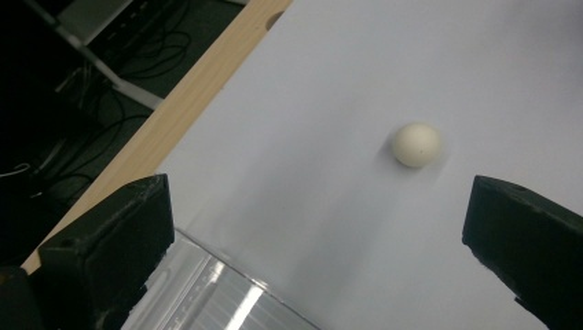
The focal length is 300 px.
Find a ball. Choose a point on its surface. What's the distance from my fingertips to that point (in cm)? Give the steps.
Where the fingertips would meet: pixel (318, 182), depth ≈ 11.2 cm
Ball: pixel (415, 145), depth ≈ 24.6 cm
Ahead = object depth - fingertip depth = 24.6 - 11.2 = 13.4 cm
Right of the fingertips ≈ 9.4 cm
Down from the fingertips ≈ -2.3 cm
Distance = sqrt(ahead^2 + right^2 + down^2) = sqrt(13.4^2 + 9.4^2 + (-2.3)^2) = 16.5 cm
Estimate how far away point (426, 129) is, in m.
0.249
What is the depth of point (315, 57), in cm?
36.9
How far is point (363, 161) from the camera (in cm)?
29.1
